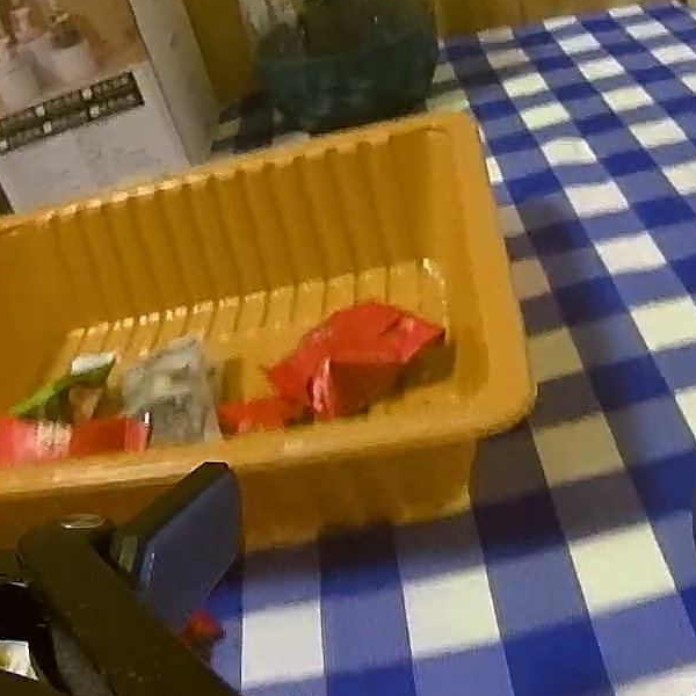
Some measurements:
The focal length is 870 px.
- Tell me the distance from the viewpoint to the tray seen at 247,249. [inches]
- ~16.3 in
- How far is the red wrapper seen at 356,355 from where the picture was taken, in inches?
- ~13.1 in
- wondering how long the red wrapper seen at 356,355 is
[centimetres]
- ~5.6 cm
